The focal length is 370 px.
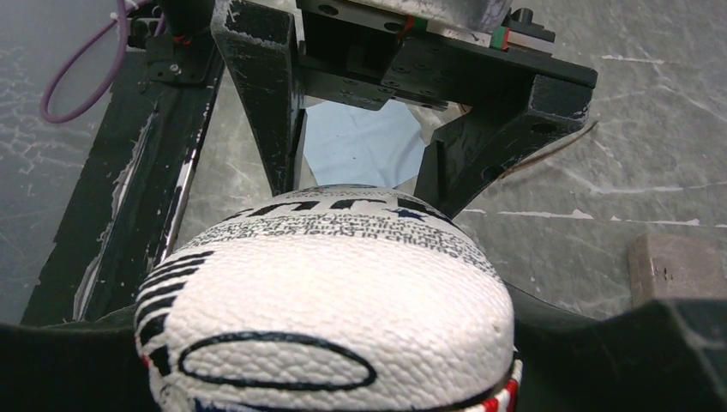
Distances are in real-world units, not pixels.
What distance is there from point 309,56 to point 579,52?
46.6cm

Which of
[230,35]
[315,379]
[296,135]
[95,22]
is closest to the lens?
[315,379]

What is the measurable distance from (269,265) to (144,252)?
1.248ft

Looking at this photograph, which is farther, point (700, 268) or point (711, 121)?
point (711, 121)

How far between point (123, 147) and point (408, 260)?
461 millimetres

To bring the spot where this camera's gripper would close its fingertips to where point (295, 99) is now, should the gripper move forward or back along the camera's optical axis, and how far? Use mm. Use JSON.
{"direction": "back", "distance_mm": 20}

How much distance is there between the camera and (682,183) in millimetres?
408

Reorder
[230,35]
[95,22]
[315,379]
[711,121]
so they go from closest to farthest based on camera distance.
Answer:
[315,379], [230,35], [711,121], [95,22]

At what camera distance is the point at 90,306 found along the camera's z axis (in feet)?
1.155

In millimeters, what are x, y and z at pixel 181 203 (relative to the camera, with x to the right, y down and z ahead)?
(-202, 0, 395)

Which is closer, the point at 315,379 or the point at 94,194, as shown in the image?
the point at 315,379

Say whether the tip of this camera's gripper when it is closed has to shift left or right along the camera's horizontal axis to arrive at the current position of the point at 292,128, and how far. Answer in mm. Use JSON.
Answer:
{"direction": "left", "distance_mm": 23}

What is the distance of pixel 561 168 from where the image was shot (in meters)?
0.414

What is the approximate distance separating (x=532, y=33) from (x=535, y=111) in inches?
1.04

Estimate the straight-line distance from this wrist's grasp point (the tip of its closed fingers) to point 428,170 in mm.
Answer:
61

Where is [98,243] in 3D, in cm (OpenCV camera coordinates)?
(-27.6, 4.0, 37.3)

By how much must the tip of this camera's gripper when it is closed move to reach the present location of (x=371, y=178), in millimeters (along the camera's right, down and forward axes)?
(7, -46, 256)

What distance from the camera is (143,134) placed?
16.65 inches

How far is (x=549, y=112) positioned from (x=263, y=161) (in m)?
0.105

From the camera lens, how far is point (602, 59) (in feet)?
1.561

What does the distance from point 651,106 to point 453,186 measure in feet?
1.443

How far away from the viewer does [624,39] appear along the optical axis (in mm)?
489

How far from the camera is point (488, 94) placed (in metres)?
0.132

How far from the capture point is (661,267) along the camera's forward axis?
33.8 cm

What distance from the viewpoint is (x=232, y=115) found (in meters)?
0.439

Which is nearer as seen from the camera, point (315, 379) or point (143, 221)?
point (315, 379)

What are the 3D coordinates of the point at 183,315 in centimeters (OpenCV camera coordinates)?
(-2.6, 1.6, 5.2)
